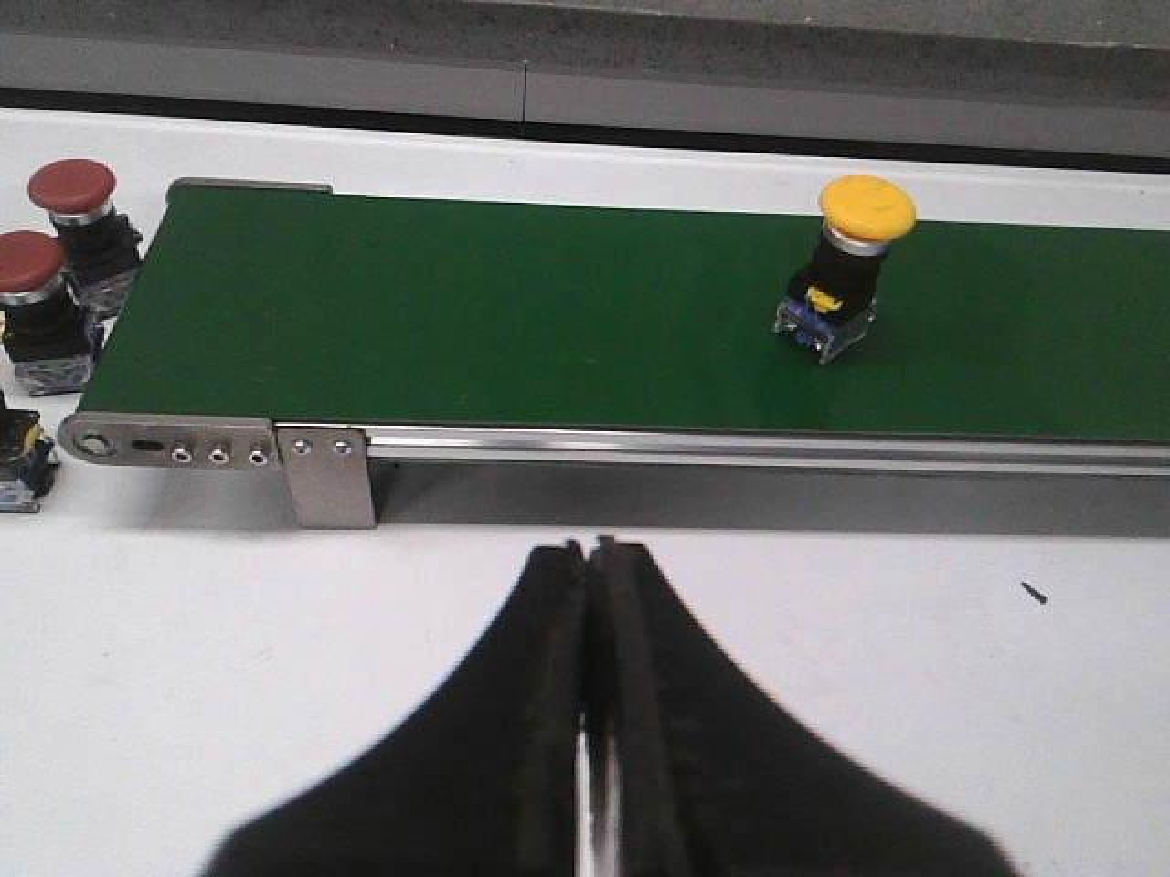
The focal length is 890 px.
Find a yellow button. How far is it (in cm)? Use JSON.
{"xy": [867, 209], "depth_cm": 35.6}
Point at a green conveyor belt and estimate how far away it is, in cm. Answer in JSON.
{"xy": [286, 306], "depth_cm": 39.4}
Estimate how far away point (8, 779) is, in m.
0.320
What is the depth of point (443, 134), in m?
0.622
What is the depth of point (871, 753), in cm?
35.7
